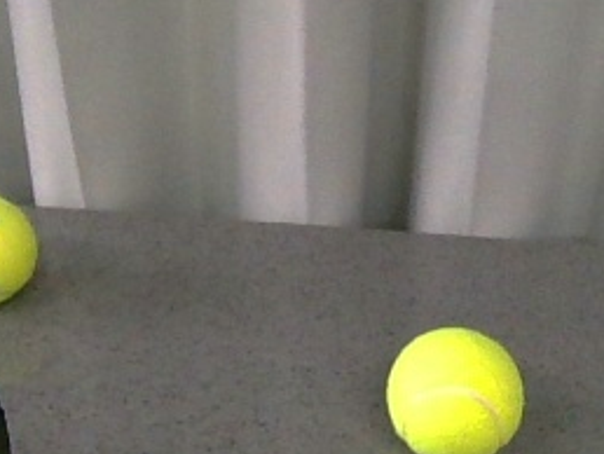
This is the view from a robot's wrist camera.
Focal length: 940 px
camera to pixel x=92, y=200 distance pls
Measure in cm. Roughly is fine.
68 centimeters.
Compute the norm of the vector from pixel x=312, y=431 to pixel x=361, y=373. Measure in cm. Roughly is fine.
6 centimeters.
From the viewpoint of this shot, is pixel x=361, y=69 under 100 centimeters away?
Yes.
